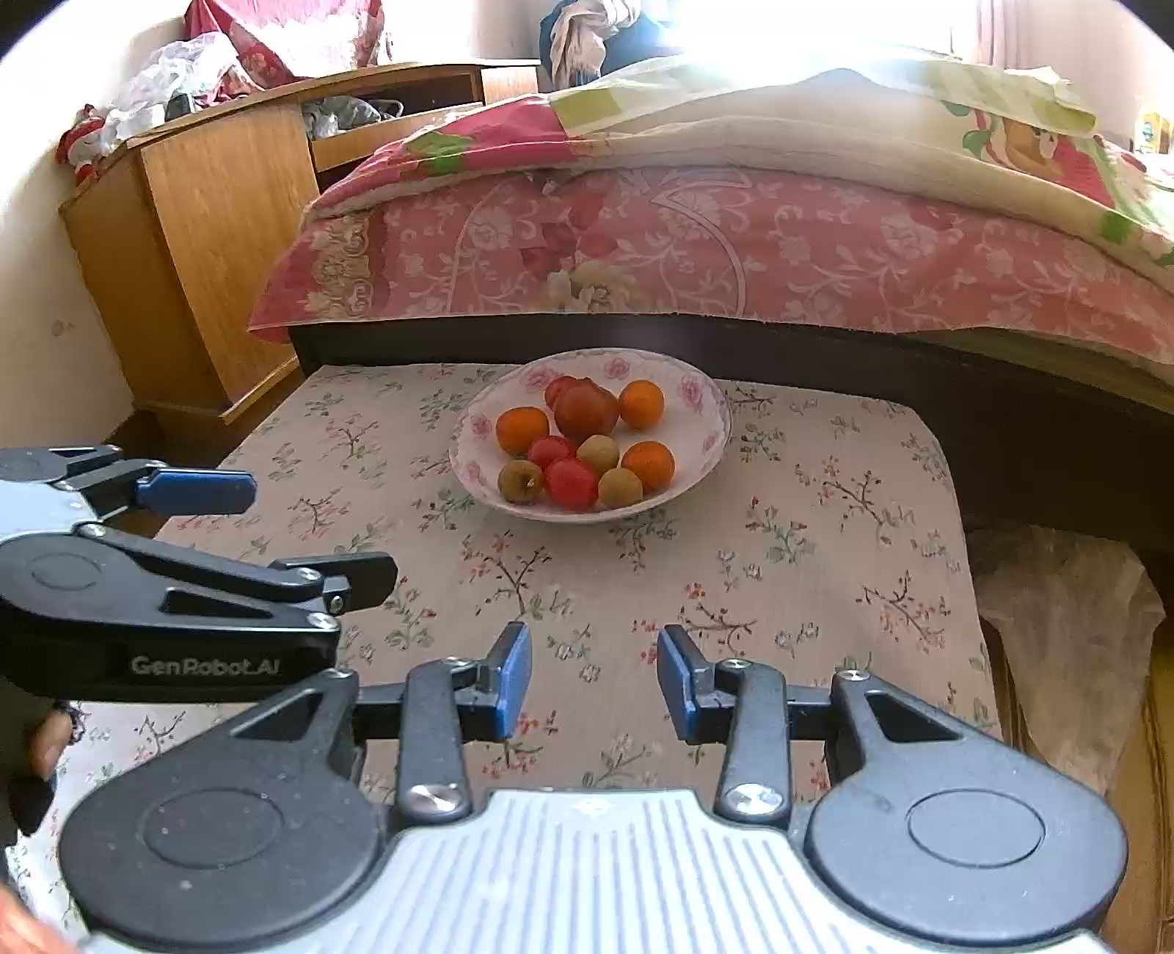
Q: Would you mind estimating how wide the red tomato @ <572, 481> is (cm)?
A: It's about 3.4 cm across.
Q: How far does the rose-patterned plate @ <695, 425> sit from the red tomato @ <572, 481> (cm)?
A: Best guess: 10.1 cm.
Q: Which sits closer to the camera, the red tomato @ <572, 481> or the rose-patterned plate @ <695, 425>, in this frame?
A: The red tomato.
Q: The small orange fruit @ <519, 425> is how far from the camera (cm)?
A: 35.5 cm or so.
